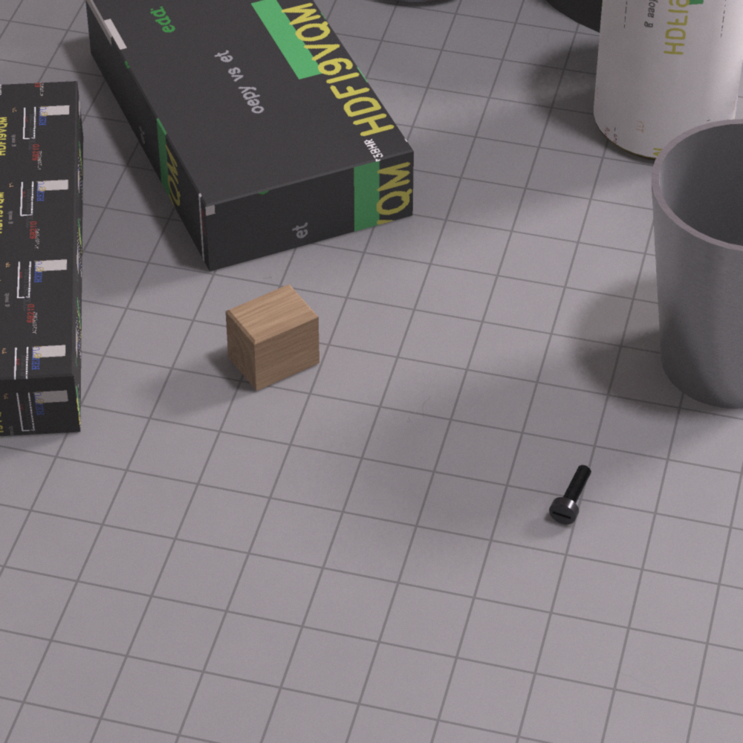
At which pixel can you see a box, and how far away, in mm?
(252, 121), 1087 mm

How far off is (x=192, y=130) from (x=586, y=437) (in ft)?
0.753

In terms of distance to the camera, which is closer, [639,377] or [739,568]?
[739,568]

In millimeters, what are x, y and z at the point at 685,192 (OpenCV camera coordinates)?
(129, -74, 1003)

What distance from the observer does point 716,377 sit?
3.285 ft

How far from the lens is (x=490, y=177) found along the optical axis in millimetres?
1120

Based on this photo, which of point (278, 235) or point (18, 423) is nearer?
point (18, 423)

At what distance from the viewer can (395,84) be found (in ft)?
3.835

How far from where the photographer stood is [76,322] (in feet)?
3.345

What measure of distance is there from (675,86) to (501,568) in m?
0.262

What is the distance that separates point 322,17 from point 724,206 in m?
0.232

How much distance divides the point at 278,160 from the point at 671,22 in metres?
0.182

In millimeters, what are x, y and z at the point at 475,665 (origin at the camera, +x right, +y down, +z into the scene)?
(39, 111, 920)

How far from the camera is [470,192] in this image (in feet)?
3.652

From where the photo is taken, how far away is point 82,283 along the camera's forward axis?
3.509 feet

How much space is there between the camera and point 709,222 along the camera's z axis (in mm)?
1020

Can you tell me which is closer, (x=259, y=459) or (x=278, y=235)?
(x=259, y=459)

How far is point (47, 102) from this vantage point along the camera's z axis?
1105 millimetres
